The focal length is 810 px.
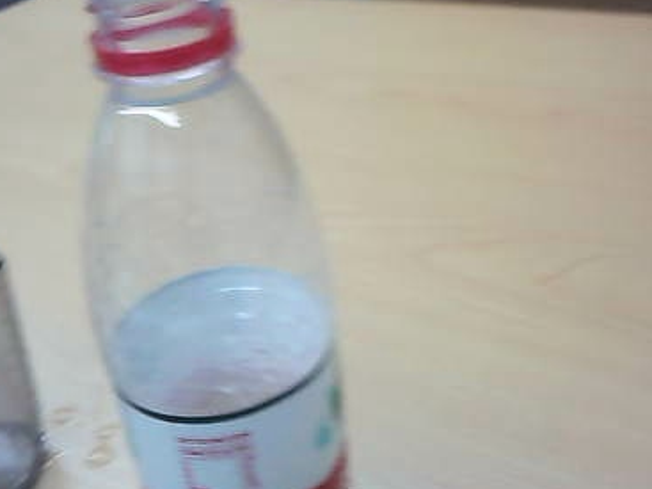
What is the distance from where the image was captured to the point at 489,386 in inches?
15.20

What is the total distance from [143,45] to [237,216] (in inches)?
1.78

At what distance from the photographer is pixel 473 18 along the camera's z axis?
0.821 metres

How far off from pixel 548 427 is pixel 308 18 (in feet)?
2.006

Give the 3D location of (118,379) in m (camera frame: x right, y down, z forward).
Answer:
(-0.056, 0.036, 0.214)

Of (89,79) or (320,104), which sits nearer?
(320,104)

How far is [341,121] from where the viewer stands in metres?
0.648

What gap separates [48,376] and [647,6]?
1.292 metres

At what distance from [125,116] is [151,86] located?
0.011 m

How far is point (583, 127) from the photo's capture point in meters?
0.604

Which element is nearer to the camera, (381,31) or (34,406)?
(34,406)

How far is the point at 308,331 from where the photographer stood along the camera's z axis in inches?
8.54

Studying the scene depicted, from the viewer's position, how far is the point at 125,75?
177mm

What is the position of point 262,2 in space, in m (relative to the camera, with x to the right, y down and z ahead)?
(-0.074, -0.280, 0.934)

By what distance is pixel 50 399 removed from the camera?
398mm

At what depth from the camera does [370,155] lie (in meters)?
0.593

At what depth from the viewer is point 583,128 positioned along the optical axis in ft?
1.974

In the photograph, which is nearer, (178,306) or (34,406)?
(178,306)

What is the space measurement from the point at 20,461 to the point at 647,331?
0.301 meters

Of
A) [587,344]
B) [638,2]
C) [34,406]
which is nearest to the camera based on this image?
[34,406]

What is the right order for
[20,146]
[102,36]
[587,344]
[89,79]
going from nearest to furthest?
[102,36] → [587,344] → [20,146] → [89,79]

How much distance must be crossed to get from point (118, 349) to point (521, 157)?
42.1 cm

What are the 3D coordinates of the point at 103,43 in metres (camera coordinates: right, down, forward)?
(-0.049, -0.044, 0.176)
